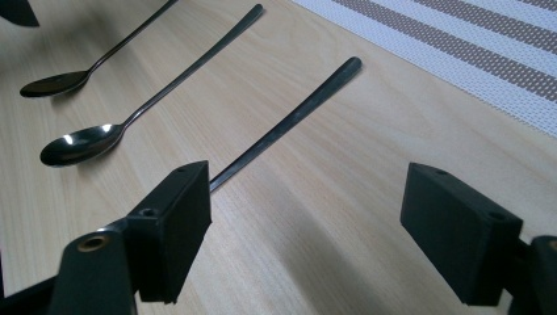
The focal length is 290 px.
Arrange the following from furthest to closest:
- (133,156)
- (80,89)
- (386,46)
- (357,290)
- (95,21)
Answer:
1. (95,21)
2. (80,89)
3. (133,156)
4. (386,46)
5. (357,290)

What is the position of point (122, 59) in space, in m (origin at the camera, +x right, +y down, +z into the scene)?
(-0.134, -0.085, 0.246)

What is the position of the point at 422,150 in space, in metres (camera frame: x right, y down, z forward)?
(0.066, -0.003, 0.131)

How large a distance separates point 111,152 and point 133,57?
93 millimetres

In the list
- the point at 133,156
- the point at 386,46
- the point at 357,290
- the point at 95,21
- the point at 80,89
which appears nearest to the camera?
the point at 357,290

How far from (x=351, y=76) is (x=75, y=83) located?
9.09 inches

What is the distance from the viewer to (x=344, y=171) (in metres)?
0.138

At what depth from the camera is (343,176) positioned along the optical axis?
0.137m

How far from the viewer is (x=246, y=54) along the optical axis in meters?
0.197

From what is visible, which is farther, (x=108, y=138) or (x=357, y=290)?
(x=108, y=138)

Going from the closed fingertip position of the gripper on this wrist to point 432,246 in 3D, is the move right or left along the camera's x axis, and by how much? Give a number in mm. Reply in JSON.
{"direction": "right", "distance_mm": 35}

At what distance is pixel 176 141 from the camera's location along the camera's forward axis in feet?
0.603

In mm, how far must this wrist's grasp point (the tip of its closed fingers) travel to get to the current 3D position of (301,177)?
32

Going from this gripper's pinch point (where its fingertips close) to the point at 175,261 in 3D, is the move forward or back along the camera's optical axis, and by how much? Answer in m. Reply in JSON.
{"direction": "back", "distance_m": 0.044}

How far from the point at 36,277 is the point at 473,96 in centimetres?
26.3

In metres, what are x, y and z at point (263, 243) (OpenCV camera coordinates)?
(-0.007, 0.041, 0.136)

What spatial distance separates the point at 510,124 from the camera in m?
0.123

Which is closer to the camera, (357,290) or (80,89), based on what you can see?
(357,290)

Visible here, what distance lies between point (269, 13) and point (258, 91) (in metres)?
0.070

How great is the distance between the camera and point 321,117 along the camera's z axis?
15.6 cm

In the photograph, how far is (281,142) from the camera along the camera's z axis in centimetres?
15.7

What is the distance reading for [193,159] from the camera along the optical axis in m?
0.172

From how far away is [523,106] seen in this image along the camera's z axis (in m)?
0.124

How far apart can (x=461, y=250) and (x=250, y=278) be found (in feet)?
0.298

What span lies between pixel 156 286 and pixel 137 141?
153mm

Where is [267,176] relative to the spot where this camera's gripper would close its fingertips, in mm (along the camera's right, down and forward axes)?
(-14, 4, 39)
